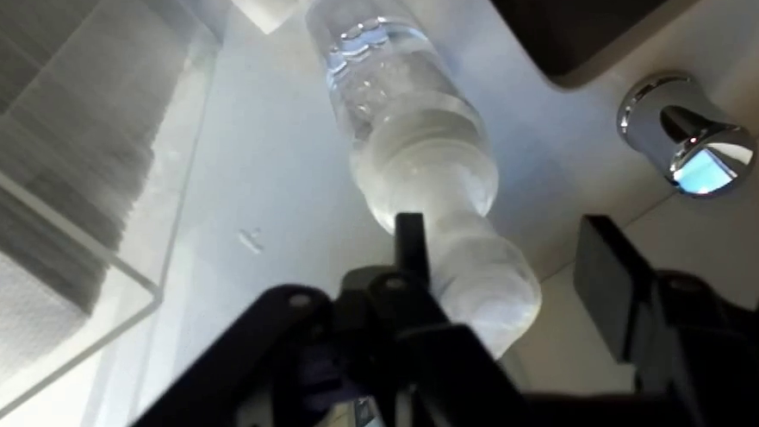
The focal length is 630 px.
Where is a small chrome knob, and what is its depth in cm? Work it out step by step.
Location: (683, 135)
Endpoints: (634, 84), (736, 185)
Apparent size = √((736 − 634)² + (185 − 84)²) = 144 px
True size ≈ 7.0 cm
Depth = focal length × true size ÷ apparent size = 630 × 7.0 ÷ 144 = 30.6 cm
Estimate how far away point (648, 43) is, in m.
0.319
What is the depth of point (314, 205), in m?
0.335
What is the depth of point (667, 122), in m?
0.303
